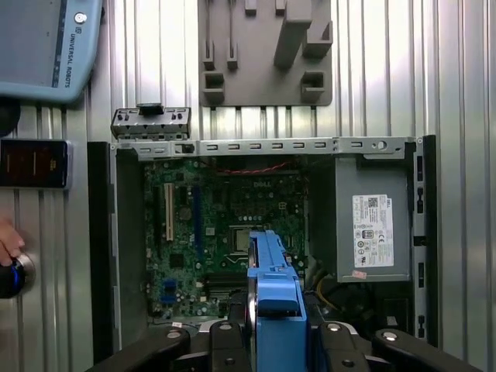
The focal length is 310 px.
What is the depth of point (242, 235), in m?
0.464
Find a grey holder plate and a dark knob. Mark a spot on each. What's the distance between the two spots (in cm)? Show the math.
Grey holder plate: pixel (269, 60), depth ≈ 47.9 cm
Dark knob: pixel (16, 275), depth ≈ 45.4 cm
Gap in the image plane ≈ 50.4 cm
Depth gap = 47.9 − 45.4 = 2.5 cm
Total distance = √(gap in the image plane² + depth gap²) = √(50.4² + 2.5²) = 50.5 cm
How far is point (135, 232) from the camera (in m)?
0.402
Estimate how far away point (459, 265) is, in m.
0.484
